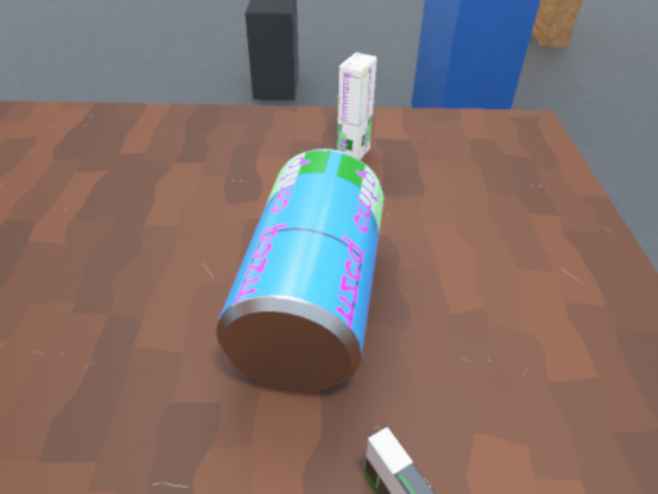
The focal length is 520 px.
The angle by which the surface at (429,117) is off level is 0 degrees.
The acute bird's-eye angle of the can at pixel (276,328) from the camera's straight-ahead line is 9 degrees.
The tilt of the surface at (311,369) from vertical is 0 degrees.
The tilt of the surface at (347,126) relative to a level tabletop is 90 degrees.
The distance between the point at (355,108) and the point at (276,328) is 8.1 in.
